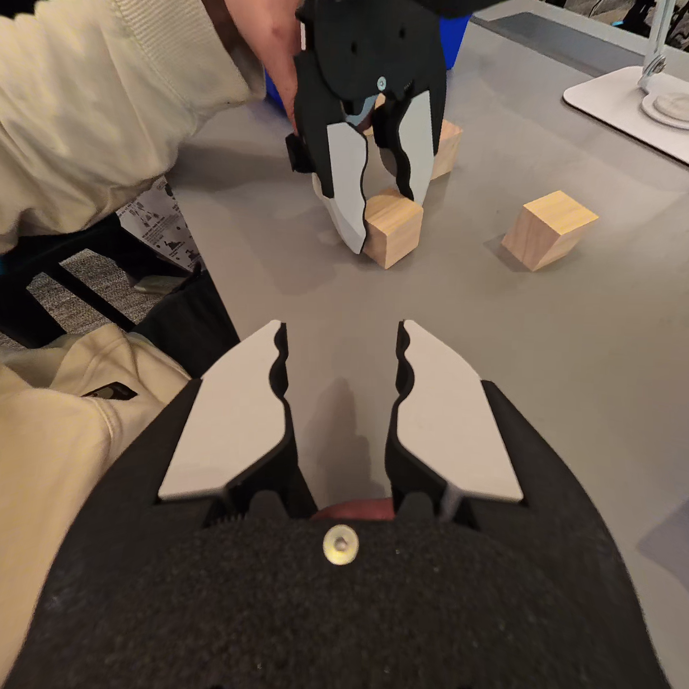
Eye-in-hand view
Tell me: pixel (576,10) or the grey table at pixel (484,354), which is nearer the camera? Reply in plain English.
Closer: the grey table at pixel (484,354)

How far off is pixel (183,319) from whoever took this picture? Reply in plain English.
Pixel (183,319) sits about 38.2cm away.

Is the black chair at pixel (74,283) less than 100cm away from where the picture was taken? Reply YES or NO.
YES

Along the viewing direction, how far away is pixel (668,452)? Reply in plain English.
Its depth is about 17.5cm.

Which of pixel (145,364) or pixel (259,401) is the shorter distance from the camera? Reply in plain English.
It's pixel (259,401).

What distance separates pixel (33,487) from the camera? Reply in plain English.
About 17.6cm.

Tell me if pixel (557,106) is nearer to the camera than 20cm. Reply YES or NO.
NO

